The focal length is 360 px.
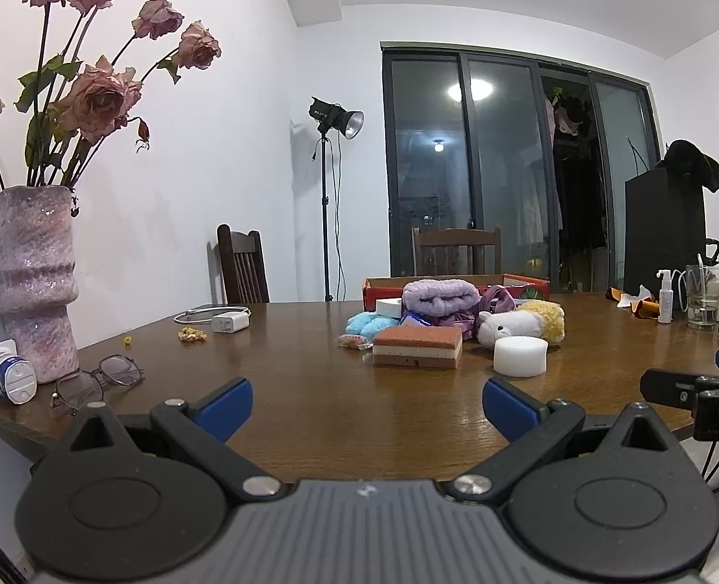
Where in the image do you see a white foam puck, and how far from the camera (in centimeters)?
(520,355), 34.0 centimeters

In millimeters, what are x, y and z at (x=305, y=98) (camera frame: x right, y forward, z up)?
(-368, 2149, 1283)

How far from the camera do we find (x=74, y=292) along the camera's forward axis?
35.9 centimetres

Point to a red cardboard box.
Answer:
[530,284]

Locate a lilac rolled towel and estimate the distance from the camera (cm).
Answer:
(440, 295), 49.4 cm

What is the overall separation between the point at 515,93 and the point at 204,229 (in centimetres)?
234.9

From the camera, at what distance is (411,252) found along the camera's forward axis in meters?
2.363

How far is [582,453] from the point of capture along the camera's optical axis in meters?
0.075

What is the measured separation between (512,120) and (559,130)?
518mm

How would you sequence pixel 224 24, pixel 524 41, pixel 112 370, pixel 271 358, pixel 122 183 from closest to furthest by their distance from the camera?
1. pixel 112 370
2. pixel 271 358
3. pixel 122 183
4. pixel 224 24
5. pixel 524 41

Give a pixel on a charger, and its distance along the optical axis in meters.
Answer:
[231, 322], 0.605 meters

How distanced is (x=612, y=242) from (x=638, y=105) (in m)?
1.294

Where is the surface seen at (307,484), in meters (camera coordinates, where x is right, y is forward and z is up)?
(-0.009, 0.058, -0.035)

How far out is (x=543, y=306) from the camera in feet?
1.399

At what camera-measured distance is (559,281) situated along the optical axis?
7.822ft

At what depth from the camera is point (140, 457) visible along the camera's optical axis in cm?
5.9

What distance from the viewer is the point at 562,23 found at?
1963mm

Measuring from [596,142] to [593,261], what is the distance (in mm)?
952

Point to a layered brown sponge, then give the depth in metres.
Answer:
(417, 346), 0.401 metres

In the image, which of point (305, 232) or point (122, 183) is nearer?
point (122, 183)

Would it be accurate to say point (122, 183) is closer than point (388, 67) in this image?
Yes

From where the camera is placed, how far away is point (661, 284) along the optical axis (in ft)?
2.021
